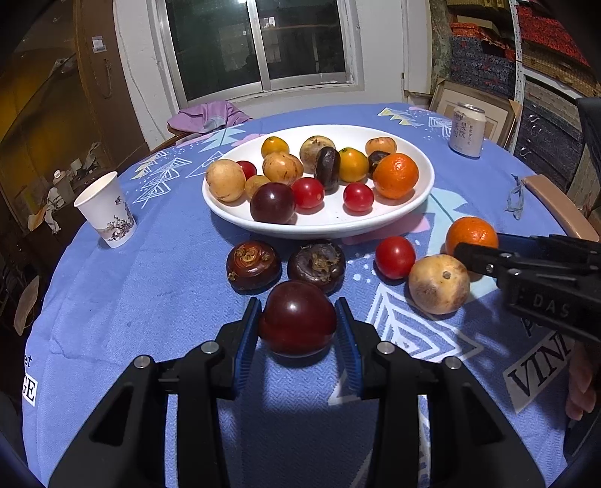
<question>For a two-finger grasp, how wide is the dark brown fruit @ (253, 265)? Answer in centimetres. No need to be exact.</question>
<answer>4 centimetres</answer>
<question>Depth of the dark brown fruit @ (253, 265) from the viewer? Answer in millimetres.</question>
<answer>161 millimetres</answer>
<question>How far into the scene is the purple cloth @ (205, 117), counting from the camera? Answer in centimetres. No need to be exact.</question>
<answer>90 centimetres</answer>
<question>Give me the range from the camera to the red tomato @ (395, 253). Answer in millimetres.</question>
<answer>148 millimetres</answer>
